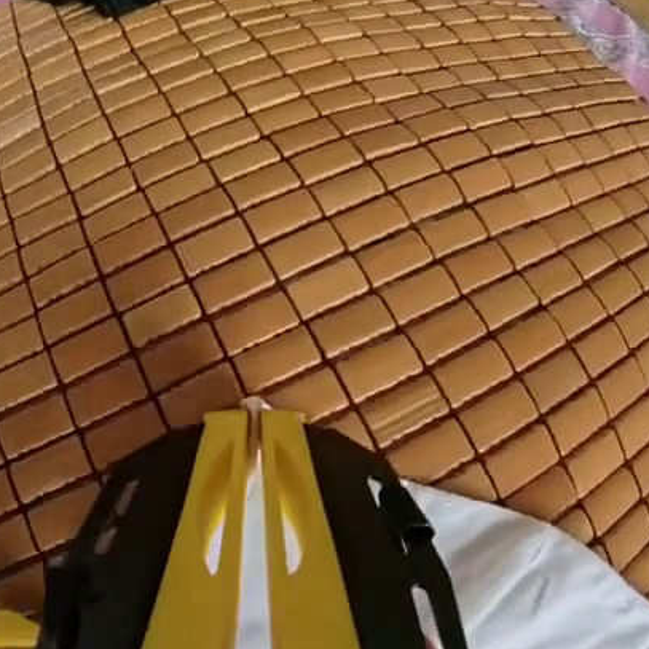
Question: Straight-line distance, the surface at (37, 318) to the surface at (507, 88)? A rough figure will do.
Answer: 0.33 m

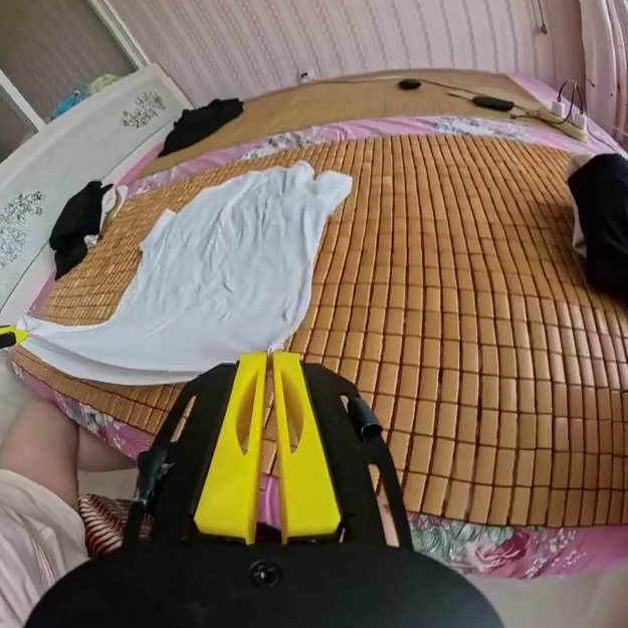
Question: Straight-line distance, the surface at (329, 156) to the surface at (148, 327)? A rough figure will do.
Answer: 0.59 m

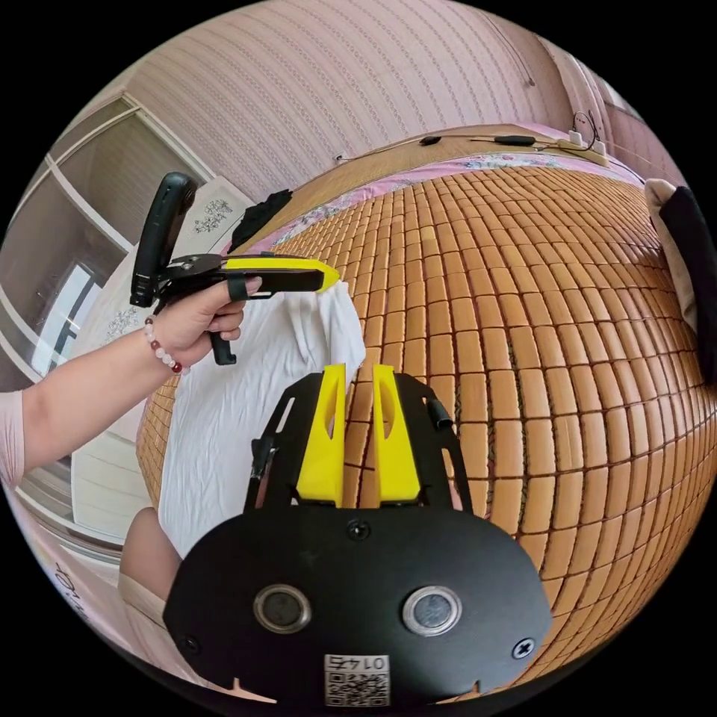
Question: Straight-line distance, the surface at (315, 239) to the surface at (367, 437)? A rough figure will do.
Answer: 0.44 m

